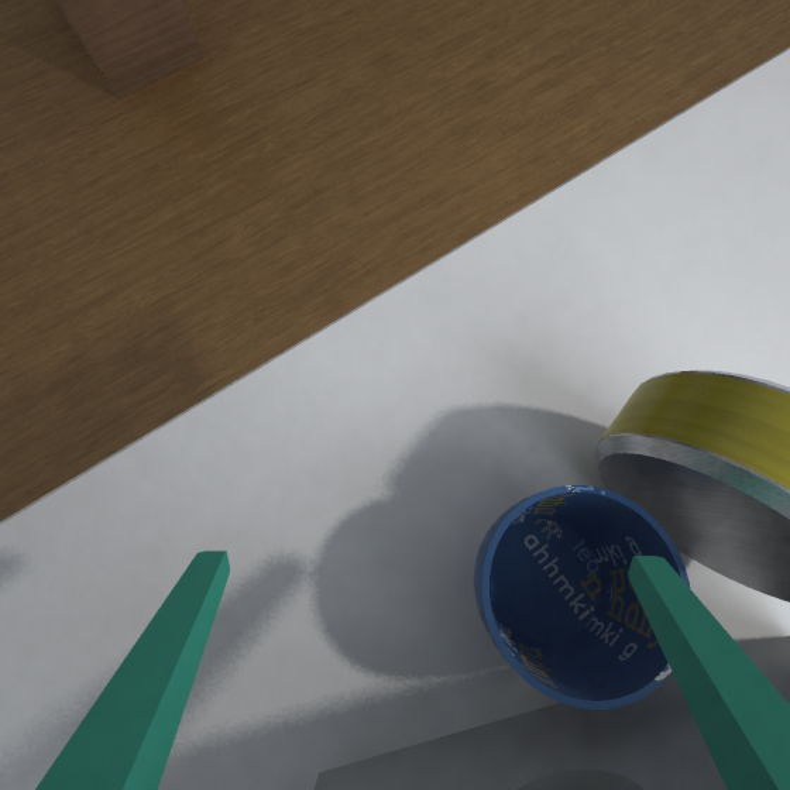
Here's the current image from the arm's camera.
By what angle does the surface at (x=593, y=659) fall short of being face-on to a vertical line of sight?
~79 degrees.
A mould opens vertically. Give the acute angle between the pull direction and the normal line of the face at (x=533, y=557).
~0 degrees.
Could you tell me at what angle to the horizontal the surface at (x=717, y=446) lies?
~38 degrees.
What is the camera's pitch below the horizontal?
~74 degrees.
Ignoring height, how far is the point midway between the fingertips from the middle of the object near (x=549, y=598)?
~5.1 cm.
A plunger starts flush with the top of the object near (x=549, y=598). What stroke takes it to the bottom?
~4.5 cm.
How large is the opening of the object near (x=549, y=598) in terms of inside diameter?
~5.9 cm.
